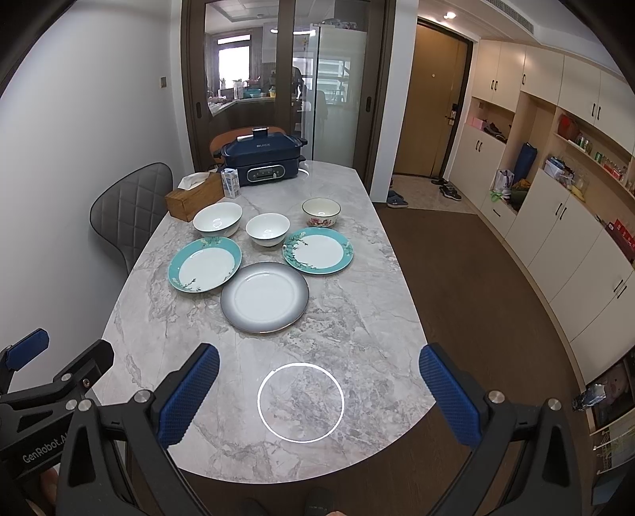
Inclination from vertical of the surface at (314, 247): 89 degrees
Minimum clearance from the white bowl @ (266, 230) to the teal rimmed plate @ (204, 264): 4.1cm
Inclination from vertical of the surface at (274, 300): 86 degrees
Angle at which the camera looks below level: 43 degrees
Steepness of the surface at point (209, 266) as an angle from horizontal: 1 degree
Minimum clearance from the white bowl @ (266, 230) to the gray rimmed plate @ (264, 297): 5.0cm
